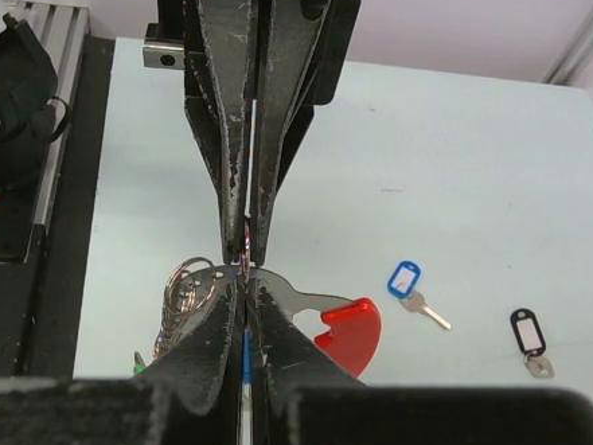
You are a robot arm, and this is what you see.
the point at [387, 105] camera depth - 0.696m
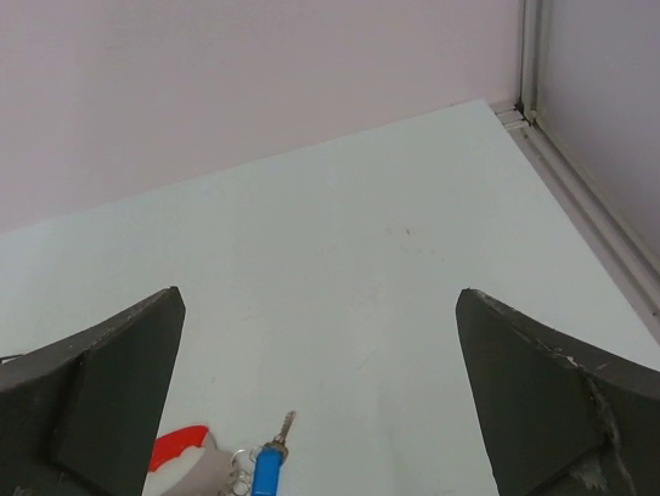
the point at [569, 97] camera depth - 0.596m
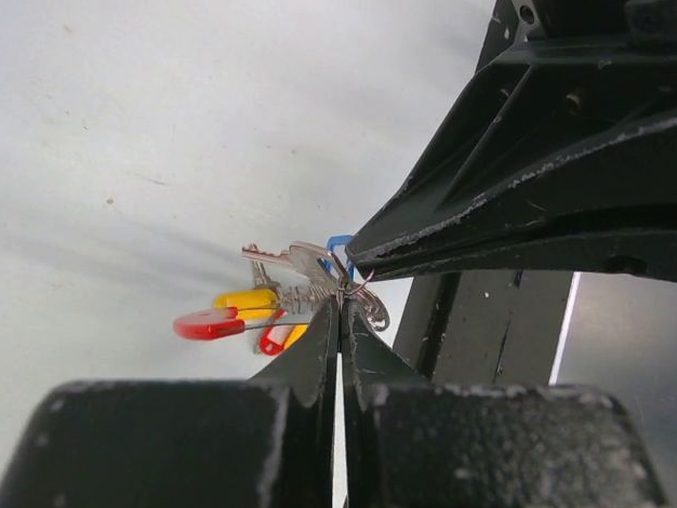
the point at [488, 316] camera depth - 0.386m
